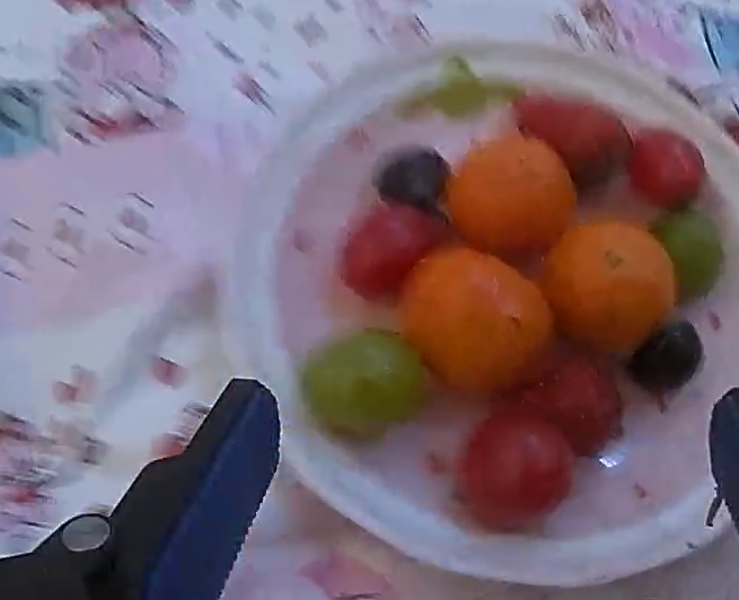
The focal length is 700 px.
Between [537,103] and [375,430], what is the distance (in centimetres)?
13.5

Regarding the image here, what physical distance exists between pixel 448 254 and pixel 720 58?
169 mm

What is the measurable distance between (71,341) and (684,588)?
7.99 inches

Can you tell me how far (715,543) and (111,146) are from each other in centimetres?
23.6

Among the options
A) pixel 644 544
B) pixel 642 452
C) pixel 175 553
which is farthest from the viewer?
pixel 642 452

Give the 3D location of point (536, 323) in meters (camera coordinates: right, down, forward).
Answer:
(0.047, 0.007, 0.194)

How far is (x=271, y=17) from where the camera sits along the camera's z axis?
0.264 meters

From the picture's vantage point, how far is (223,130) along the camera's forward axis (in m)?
0.231

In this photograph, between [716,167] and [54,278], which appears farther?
[716,167]

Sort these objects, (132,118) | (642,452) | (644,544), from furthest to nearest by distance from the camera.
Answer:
1. (132,118)
2. (642,452)
3. (644,544)

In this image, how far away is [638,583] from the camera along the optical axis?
0.186 metres

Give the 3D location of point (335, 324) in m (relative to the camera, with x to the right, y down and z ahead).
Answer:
(-0.011, 0.008, 0.220)

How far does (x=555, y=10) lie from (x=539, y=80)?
4.4 centimetres

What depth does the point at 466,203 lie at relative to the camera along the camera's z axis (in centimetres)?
21.8

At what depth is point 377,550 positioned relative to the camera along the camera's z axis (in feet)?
0.622

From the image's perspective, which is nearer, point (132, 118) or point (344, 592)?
point (344, 592)

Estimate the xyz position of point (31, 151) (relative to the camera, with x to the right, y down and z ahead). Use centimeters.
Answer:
(-12.0, -4.7, 22.0)

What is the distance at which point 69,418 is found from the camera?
20.1 centimetres

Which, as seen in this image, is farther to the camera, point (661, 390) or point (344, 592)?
point (661, 390)

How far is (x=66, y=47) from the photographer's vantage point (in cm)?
24.1

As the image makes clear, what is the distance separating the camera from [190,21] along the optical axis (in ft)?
0.842

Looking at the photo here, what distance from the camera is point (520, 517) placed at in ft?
0.595

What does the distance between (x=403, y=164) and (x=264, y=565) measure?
0.136 m
